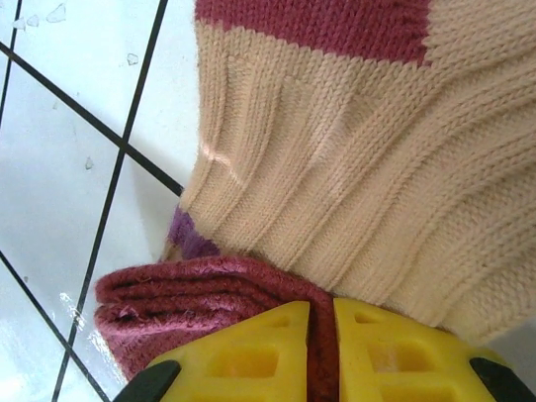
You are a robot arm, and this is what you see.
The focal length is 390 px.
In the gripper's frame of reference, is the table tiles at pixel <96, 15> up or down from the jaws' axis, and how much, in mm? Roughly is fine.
up by 61 mm
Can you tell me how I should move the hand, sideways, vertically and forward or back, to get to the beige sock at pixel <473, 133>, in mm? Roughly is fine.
right by 25 mm, up by 49 mm, back by 5 mm
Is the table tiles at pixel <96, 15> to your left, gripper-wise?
yes
